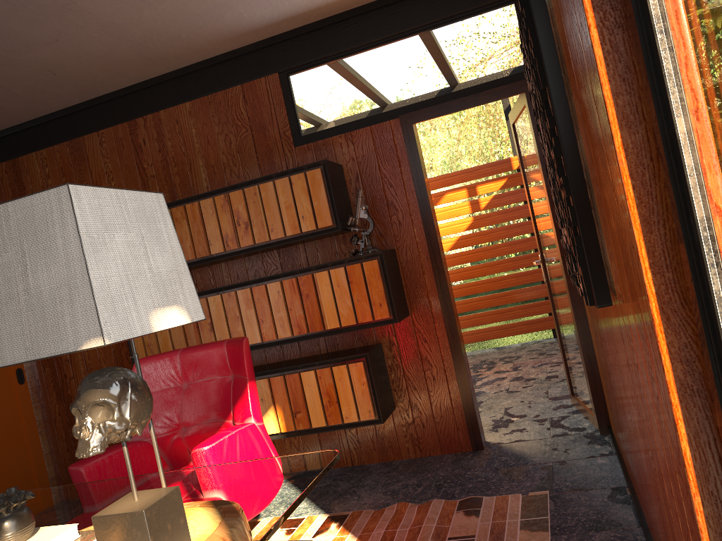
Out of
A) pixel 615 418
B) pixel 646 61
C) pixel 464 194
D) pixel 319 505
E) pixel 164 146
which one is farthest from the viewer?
pixel 464 194

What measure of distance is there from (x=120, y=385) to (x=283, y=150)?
8.86 feet

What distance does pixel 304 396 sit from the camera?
344cm

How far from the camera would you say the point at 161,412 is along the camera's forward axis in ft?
8.78

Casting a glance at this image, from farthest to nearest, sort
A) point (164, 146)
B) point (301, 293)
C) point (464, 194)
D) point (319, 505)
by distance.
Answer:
point (464, 194) > point (164, 146) > point (301, 293) > point (319, 505)

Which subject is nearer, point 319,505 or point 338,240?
point 319,505

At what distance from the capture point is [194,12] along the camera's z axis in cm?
315

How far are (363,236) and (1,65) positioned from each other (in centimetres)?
209

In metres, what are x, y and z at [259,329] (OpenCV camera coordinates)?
(-0.57, 0.33, 3.50)

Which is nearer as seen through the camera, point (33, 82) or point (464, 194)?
point (33, 82)

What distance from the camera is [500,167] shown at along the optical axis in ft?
21.4

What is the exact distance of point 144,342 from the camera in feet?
12.1

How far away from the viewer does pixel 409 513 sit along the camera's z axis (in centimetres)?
281

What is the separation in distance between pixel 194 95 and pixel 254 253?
107cm

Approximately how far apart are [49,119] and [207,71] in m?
1.19

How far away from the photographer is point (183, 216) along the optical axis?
11.7 ft

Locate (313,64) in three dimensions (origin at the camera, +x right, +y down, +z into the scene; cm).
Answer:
(-28, -120, 364)

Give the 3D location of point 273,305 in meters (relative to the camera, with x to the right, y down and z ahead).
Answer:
(-0.48, 0.19, 3.44)

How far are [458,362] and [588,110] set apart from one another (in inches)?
93.8

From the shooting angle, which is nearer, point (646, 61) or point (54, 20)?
point (646, 61)

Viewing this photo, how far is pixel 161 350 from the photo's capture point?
12.0 feet

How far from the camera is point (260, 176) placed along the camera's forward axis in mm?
3762

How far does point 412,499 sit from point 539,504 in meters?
0.63
